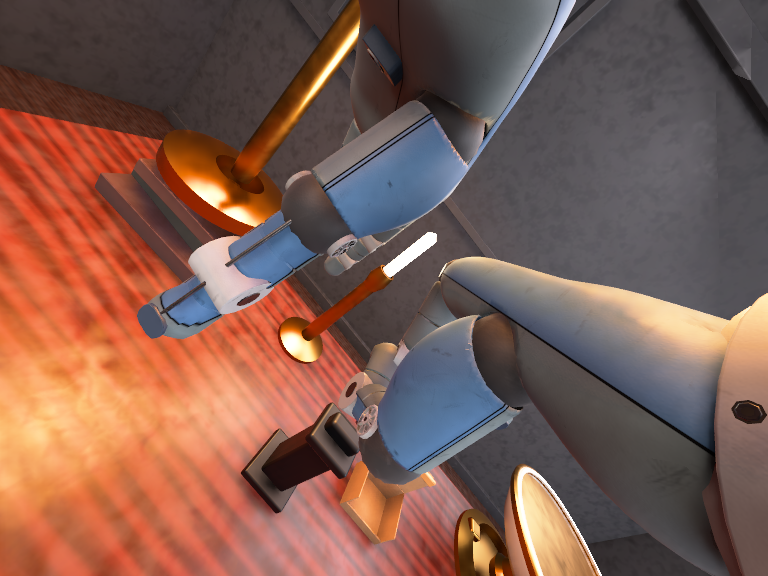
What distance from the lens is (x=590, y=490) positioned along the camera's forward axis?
6.927ft

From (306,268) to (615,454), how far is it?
2290 mm

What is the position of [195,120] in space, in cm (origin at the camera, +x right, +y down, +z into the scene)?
(-146.5, -130.2, 213.3)

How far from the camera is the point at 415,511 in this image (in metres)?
0.729

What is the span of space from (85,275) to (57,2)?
6.319 ft

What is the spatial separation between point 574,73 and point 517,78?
6.416 ft

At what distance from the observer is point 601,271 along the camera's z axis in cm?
167.2

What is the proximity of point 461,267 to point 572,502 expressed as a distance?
3.021 metres

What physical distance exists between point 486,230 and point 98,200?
1.760 m

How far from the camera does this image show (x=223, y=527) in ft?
1.394

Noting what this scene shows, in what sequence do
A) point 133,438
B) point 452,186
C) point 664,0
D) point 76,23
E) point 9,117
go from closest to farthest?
point 452,186 < point 133,438 < point 9,117 < point 664,0 < point 76,23

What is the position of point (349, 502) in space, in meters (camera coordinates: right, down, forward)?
(-0.075, 0.469, 0.601)

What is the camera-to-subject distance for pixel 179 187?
512 mm

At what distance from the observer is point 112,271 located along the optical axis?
1.679 feet

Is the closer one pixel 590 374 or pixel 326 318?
pixel 590 374

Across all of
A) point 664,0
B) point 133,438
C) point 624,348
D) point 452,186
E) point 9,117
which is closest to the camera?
point 624,348

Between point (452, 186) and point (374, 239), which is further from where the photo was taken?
point (374, 239)

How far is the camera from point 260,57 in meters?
1.863

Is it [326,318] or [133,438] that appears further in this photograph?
[326,318]

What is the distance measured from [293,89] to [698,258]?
7.146 ft

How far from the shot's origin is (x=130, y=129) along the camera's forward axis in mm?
1769

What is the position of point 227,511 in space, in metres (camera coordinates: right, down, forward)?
(-0.250, 0.358, 0.439)

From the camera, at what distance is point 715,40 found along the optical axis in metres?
1.234
